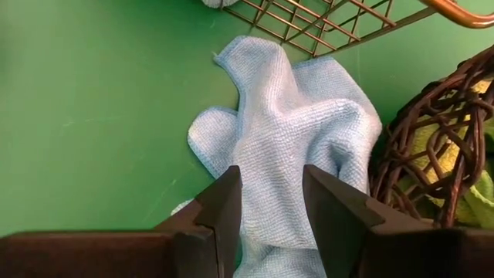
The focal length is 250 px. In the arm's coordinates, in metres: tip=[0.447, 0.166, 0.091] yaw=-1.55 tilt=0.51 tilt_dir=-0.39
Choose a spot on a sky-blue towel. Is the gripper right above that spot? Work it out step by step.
Sky-blue towel: at (289, 132)
Where the gripper would land: (245, 176)
Error right in the image: about 0.025 m
Error up in the image: about 0.027 m
Image right, in the arm's axes = (cos(yaw), sin(yaw)) = (cos(-1.55), sin(-1.55)) = (0.021, -1.000)
Image up, in the arm's axes = (-sin(yaw), cos(yaw)) = (1.000, 0.021)
Move = error right * image right + error up * image up = 0.025 * (0.021, -1.000) + 0.027 * (1.000, 0.021) = (0.028, -0.024) m
Goal = tip + move = (0.447, 0.166) + (0.028, -0.024) = (0.475, 0.142) m
Length of the move = sqrt(0.028^2 + (-0.024)^2) = 0.037 m
Lined up (within 0.02 m)? 0.037 >= 0.02, so no
